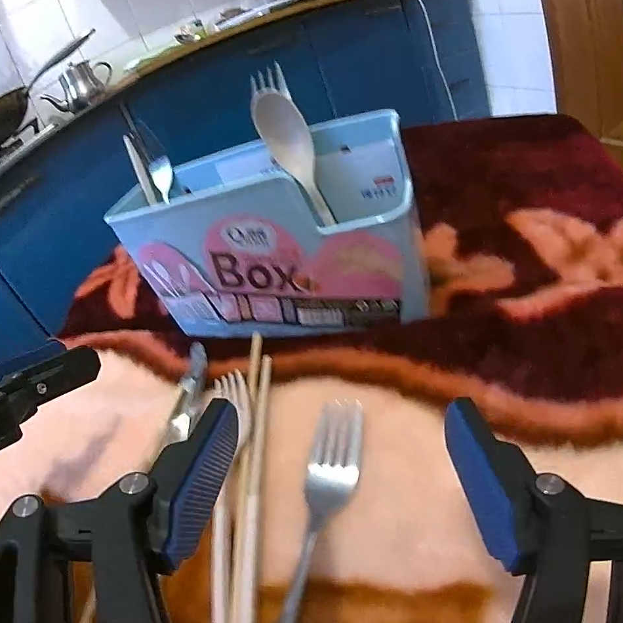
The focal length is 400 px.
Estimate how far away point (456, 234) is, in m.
0.28
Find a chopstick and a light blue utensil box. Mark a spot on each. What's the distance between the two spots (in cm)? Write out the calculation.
Chopstick: at (244, 579), depth ≈ 14.0 cm
Light blue utensil box: at (237, 256), depth ≈ 21.7 cm
Offset in the image plane ≈ 14.5 cm
Depth offset = 21.7 - 14.0 = 7.7 cm
Distance = sqrt(offset in the image plane^2 + depth offset^2) = sqrt(14.5^2 + 7.7^2) = 16.4 cm
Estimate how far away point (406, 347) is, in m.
0.22
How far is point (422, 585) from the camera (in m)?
0.12
